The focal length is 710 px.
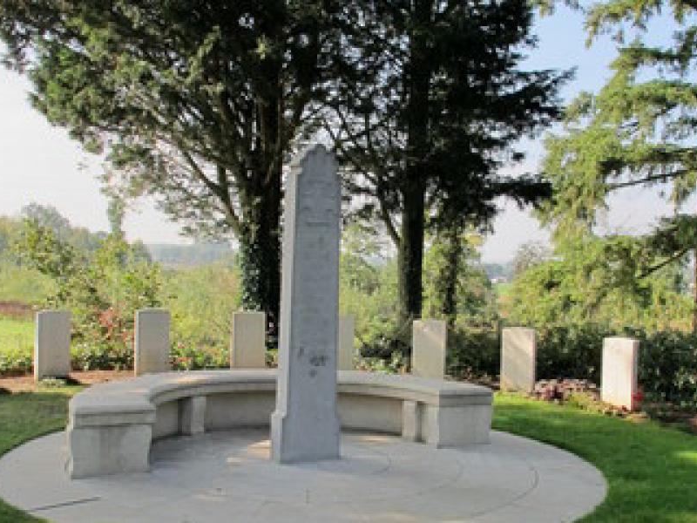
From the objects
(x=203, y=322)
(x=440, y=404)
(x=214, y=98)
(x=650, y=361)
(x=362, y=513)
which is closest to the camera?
(x=362, y=513)

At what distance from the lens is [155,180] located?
18.3 metres

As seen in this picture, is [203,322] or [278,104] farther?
[203,322]

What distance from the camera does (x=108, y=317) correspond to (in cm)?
1471

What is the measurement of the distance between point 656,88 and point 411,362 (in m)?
8.26

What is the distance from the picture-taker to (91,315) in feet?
50.4

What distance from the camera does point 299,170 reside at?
22.0 feet

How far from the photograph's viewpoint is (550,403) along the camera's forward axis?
450 inches

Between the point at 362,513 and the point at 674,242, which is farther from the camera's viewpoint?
the point at 674,242

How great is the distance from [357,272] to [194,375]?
84.7ft

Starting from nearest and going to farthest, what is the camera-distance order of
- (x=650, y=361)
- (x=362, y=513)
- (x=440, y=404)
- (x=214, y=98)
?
(x=362, y=513) → (x=440, y=404) → (x=650, y=361) → (x=214, y=98)

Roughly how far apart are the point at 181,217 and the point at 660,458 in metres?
14.5

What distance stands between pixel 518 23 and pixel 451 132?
3.16 metres

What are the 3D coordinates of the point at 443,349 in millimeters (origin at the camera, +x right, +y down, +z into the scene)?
(1753, 1625, 12940)

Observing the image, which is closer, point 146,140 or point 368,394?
point 368,394

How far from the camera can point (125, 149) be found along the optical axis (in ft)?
56.9

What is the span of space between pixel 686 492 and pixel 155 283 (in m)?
12.3

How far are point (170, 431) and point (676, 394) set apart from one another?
8643mm

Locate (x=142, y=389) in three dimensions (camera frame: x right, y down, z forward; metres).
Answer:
(-2.15, 1.33, 7.40)

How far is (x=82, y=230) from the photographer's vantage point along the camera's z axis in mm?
50492

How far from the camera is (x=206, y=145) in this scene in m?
16.4

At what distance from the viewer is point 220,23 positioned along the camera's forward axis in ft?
48.3

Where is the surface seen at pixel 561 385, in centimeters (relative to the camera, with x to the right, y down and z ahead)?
(361, 211, 1192)
